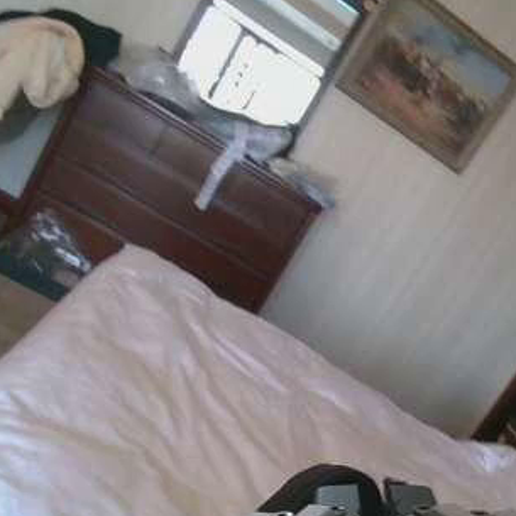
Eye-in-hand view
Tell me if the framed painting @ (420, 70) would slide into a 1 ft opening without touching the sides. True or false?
False.
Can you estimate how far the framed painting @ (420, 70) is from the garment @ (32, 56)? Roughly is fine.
6 ft.
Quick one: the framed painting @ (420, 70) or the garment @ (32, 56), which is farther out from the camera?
The framed painting.
